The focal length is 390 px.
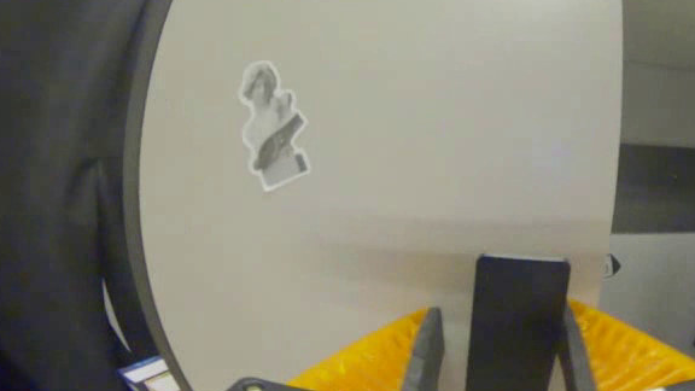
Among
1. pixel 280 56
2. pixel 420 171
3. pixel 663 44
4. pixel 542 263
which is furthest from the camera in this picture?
pixel 663 44

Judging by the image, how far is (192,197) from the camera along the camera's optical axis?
0.677ft

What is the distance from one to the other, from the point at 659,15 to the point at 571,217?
0.806ft

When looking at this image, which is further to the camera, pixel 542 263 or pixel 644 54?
pixel 644 54

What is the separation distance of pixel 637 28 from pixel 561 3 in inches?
8.81

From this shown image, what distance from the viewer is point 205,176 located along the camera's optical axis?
200 millimetres

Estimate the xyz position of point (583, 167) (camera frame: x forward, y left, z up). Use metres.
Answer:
(0.126, -0.088, 0.009)

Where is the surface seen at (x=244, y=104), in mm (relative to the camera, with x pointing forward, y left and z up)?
(185, 54, 47)

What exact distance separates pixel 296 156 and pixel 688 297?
538 millimetres

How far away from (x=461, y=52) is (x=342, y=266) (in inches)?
4.57

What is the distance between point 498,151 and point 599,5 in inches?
3.27

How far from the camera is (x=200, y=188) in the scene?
20.3 centimetres

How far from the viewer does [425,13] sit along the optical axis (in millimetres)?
143

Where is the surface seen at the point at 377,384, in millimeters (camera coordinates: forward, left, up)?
(104, -3, -64)

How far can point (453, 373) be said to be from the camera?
0.522 feet

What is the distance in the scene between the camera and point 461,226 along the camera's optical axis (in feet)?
0.486

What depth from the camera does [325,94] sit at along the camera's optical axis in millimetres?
166

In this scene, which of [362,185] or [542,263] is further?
[362,185]

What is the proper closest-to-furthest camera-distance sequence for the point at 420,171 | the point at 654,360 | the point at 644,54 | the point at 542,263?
the point at 654,360
the point at 542,263
the point at 420,171
the point at 644,54

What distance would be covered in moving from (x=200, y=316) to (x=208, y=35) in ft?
0.597

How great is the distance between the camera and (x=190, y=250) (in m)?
0.213

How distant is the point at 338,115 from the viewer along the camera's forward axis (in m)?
0.164

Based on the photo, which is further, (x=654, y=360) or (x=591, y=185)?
(x=591, y=185)
